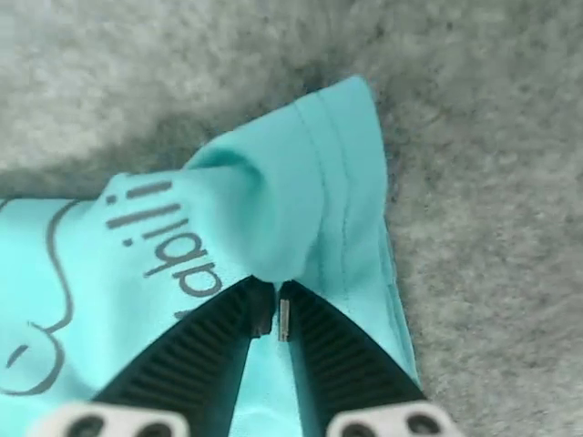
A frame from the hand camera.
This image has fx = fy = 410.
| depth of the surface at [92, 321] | 127 mm |
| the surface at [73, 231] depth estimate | 115 mm |
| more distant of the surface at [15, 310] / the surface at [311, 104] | the surface at [15, 310] |
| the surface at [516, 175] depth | 118 mm |
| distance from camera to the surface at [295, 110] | 104 mm |
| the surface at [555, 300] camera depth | 142 mm |
